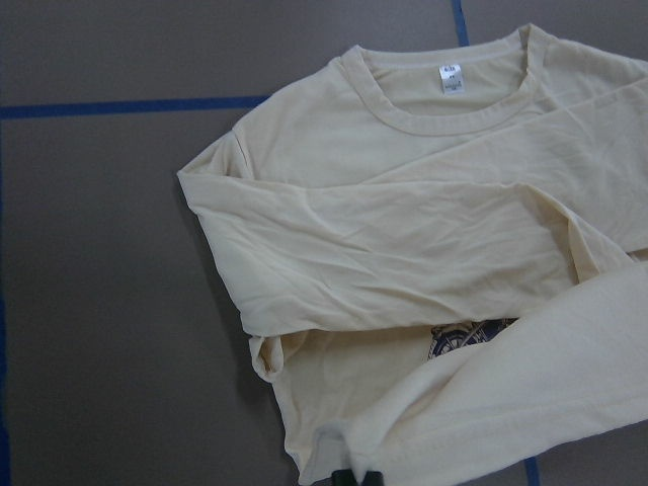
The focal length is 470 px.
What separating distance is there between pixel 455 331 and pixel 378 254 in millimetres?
89

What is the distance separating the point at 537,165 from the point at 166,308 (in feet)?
1.115

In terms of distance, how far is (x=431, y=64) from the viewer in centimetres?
42.4

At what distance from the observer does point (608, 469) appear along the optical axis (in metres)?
0.392

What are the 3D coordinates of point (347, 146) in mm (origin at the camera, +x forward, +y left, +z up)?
(401, -20, 85)

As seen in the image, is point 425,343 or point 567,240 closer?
point 425,343

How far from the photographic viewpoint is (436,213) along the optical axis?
15.70 inches

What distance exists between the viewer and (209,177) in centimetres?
37.0

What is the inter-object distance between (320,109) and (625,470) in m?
0.400

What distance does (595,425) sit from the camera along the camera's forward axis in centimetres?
25.5

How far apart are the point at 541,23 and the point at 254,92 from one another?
28.2cm

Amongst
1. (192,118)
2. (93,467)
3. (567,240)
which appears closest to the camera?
(93,467)

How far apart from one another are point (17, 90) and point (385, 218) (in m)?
0.309

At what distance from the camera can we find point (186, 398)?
35.4 centimetres

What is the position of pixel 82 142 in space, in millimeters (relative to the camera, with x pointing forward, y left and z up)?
(370, 190, 82)

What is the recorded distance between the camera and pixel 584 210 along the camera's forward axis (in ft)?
1.389

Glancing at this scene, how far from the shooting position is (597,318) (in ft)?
0.888

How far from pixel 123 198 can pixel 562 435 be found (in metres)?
0.337

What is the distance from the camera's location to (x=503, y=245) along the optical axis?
0.405 meters

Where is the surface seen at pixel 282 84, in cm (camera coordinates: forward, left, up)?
(40.2, 3.5, 13.8)

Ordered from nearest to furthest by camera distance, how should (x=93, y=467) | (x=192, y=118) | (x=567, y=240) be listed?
(x=93, y=467), (x=192, y=118), (x=567, y=240)

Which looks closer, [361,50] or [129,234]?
[129,234]
